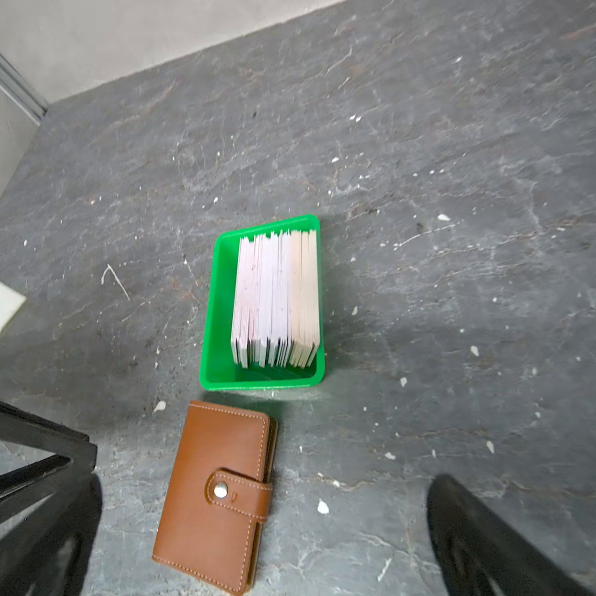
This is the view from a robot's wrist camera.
How distant is the wallet from the gripper fingertips (cm)? Tell me briefly.
Answer: Close to 16.7 cm.
